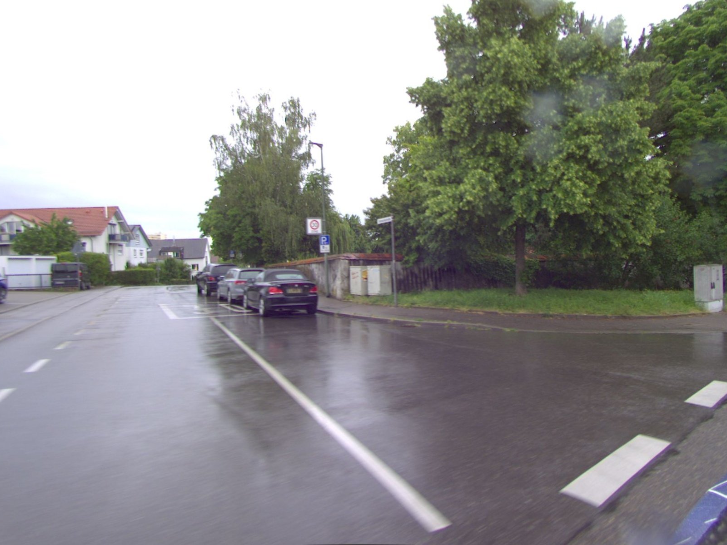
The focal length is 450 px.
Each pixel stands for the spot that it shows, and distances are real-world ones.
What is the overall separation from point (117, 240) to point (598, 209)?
6279cm

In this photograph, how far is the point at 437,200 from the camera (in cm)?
1239

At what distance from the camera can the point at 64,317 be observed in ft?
44.3

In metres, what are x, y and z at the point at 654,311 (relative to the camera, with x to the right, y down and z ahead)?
(8.30, 1.07, 12.90)

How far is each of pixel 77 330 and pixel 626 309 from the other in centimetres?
1424

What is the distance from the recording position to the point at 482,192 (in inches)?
458

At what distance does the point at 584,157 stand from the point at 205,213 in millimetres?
34695

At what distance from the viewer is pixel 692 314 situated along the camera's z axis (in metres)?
13.2

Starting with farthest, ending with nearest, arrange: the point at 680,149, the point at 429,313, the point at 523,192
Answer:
the point at 680,149 > the point at 429,313 > the point at 523,192

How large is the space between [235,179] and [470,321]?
112 feet

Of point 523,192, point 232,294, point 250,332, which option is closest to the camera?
point 250,332

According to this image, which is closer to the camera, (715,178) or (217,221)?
(715,178)

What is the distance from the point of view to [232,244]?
39264 millimetres

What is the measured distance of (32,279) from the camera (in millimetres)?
31490

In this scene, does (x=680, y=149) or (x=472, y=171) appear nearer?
(x=472, y=171)

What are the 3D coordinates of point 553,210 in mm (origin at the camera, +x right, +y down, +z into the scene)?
(4779, -1505, 11332)

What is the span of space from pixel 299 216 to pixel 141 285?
31375mm

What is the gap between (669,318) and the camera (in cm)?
1247

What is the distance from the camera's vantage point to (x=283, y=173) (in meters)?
35.4

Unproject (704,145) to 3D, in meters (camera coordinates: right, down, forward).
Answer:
(16.56, -5.96, 21.93)

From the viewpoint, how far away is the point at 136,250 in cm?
7613

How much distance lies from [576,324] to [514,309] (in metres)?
1.97
